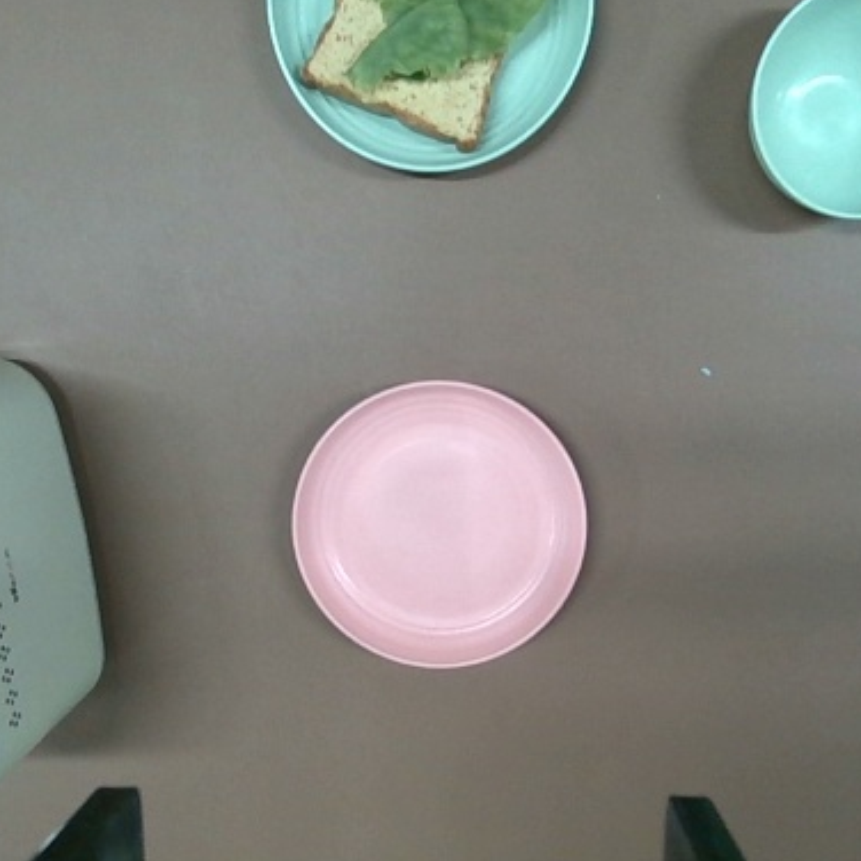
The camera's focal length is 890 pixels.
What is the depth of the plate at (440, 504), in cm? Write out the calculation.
True size ≈ 20.0 cm
Edges: (294, 524), (585, 524)
Size in pixels = 585 − 294 = 291 px
Depth = focal length × true size ÷ size in pixels = 890 × 20.0 ÷ 291 = 61.2 cm
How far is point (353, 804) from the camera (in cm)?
66.5
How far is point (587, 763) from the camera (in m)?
0.656
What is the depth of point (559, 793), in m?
0.661
